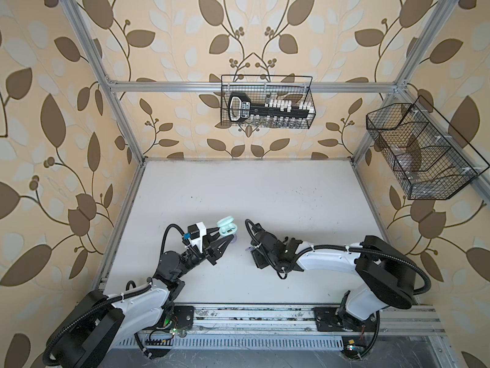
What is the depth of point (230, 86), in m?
0.916
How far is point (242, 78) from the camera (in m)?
0.921
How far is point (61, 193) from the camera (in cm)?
71.2
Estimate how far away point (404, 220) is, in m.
0.917
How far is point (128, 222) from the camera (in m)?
1.001
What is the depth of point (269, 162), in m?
1.221
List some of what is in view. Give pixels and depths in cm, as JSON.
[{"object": "black tool in basket", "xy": [241, 108], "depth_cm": 84.8}, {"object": "aluminium base rail", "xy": [255, 327], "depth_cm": 74.2}]
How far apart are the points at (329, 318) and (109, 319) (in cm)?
66.3
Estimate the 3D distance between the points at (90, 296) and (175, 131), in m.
0.821
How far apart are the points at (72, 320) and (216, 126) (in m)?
0.885
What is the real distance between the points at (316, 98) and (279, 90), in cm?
18.5
